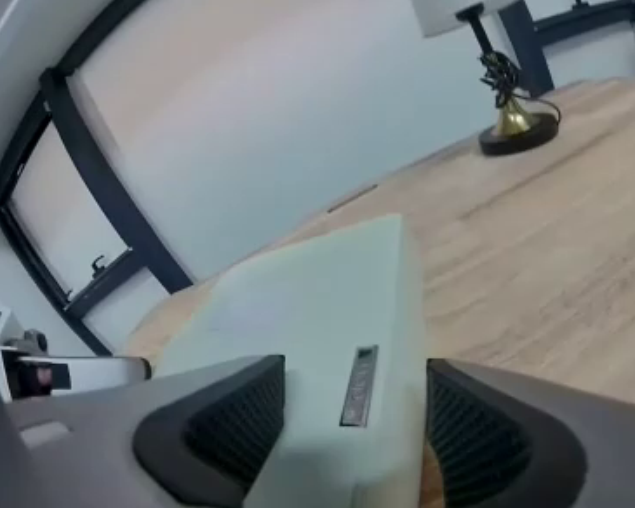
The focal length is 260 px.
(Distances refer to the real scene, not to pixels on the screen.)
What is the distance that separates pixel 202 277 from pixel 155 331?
61.6cm

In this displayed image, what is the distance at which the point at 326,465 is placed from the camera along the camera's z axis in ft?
0.25

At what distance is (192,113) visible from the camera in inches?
32.67

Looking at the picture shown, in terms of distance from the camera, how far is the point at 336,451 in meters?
0.08

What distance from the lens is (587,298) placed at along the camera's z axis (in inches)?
4.23

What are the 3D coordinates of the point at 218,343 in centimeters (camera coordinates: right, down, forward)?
(-6.1, 5.5, 15.7)

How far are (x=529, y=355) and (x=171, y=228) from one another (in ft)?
3.85

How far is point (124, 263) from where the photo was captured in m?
1.08

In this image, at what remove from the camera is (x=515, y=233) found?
18.7 centimetres

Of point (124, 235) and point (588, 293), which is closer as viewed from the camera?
point (588, 293)

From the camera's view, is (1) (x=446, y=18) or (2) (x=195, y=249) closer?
(1) (x=446, y=18)

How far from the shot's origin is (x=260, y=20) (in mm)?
680

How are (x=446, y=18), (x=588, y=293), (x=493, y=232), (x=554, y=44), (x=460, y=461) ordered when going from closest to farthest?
(x=460, y=461) → (x=588, y=293) → (x=493, y=232) → (x=446, y=18) → (x=554, y=44)

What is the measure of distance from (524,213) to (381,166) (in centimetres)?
72.0

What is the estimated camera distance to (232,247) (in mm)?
1045

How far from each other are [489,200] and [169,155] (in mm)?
1038

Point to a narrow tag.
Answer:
(359, 390)

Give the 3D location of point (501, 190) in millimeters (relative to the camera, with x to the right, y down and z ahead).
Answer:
(209, -71, 249)
